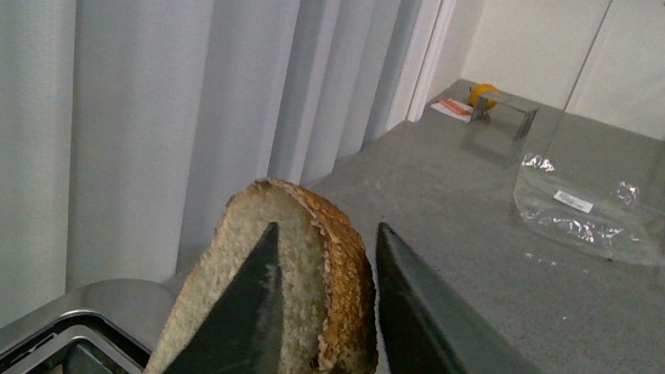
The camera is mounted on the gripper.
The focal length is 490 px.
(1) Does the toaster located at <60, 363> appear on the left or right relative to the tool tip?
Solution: left
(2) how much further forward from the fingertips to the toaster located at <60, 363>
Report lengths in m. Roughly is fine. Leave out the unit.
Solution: 0.07
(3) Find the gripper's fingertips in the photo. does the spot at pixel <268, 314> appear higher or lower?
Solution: lower
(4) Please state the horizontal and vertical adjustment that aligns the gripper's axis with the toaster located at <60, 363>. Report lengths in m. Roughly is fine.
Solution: left by 0.11 and down by 0.14
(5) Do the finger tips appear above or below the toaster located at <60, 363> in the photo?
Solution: above
